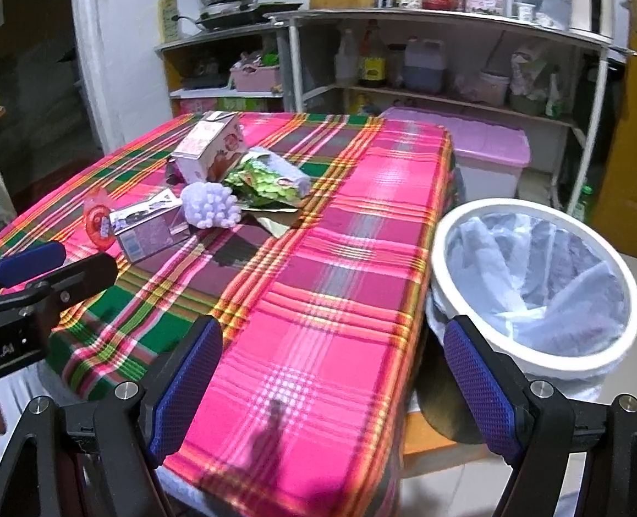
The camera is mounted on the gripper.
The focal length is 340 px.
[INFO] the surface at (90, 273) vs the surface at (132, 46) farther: surface at (132, 46)
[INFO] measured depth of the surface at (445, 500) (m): 0.488
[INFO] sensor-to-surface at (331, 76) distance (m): 1.273
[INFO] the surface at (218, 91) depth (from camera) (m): 1.279
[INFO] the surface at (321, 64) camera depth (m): 1.192
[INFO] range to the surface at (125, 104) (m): 1.225
